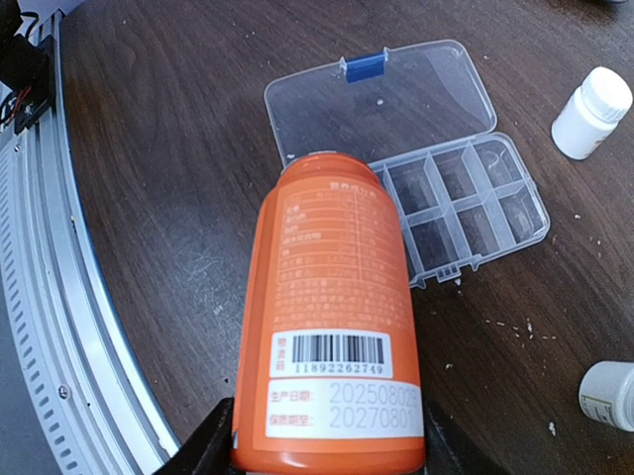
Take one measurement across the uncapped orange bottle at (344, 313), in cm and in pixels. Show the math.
True size ≈ 4.6 cm
Edges: (244, 313), (413, 313)
Apparent size = 413 − 244 = 169 px
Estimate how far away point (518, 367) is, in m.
0.148
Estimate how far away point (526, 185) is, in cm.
15.7
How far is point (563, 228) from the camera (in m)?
0.163
